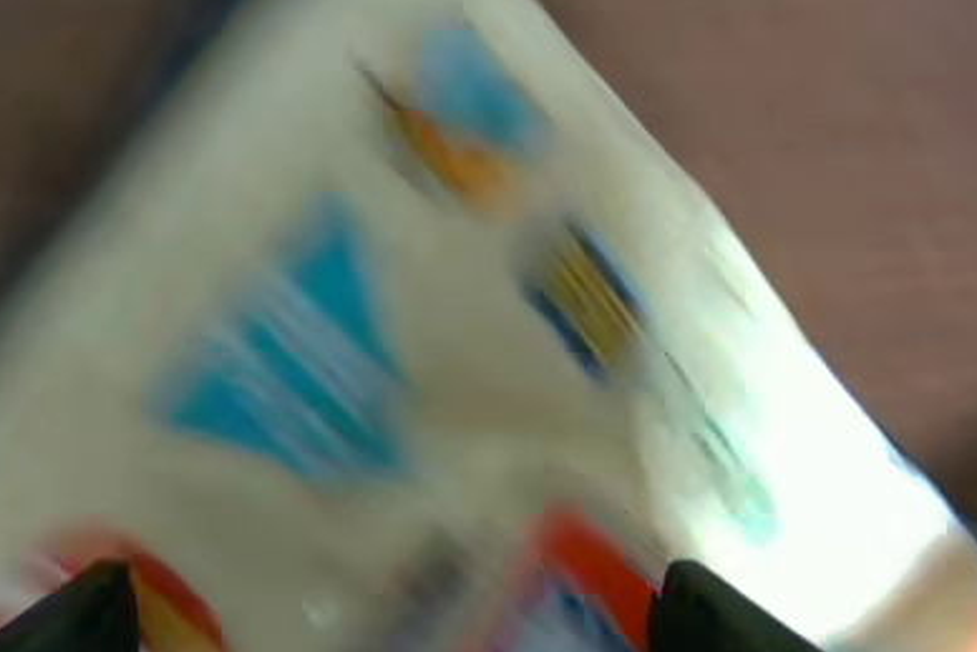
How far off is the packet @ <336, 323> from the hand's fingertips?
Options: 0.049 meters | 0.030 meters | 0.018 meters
0.049 meters

